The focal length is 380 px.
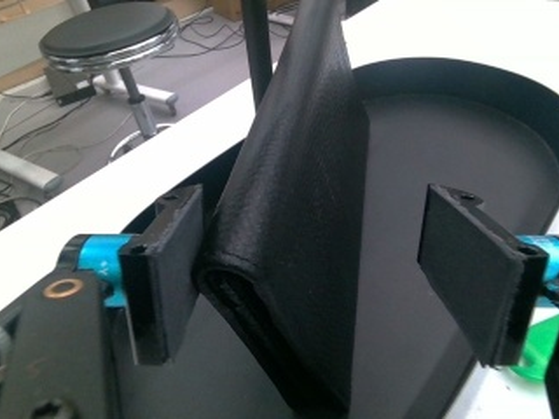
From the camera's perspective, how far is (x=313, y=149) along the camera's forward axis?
0.444 ft

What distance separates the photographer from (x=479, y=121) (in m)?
0.257

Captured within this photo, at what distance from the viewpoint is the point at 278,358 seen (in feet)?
0.313

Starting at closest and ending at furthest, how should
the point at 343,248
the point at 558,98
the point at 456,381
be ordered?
the point at 456,381, the point at 343,248, the point at 558,98

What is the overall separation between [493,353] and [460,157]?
0.603 feet

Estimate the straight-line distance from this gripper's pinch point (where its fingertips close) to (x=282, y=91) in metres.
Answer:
0.058

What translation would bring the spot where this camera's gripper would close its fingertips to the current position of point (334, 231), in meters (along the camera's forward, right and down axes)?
(0.046, 0.012, 0.003)

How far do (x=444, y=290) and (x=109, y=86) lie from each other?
1887 mm

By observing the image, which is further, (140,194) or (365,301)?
(140,194)

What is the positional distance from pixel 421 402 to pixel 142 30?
90.6 cm

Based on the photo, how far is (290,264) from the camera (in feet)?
0.312

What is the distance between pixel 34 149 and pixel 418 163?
164.2 centimetres

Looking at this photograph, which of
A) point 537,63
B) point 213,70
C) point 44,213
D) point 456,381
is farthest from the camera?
point 213,70

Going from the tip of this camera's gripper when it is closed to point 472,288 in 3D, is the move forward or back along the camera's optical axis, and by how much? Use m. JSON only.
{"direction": "back", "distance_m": 0.030}

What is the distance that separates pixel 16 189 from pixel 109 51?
0.784 meters

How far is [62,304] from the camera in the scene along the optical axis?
64 mm

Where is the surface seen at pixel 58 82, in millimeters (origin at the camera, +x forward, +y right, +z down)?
(1779, -1047, -601)

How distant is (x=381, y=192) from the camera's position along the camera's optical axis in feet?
0.726

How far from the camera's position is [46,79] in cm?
194.4

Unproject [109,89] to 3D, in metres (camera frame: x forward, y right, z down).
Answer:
(1.709, -0.772, -0.544)

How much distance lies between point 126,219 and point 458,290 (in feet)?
0.716

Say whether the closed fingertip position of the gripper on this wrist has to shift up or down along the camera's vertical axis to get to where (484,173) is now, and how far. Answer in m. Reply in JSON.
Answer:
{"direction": "up", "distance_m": 0.027}

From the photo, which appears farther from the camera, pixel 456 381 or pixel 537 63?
pixel 537 63

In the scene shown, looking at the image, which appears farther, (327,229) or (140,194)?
(140,194)

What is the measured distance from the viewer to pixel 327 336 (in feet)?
0.388

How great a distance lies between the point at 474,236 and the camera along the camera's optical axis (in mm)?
81

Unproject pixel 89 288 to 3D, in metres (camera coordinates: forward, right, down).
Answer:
(0.068, -0.034, 0.014)
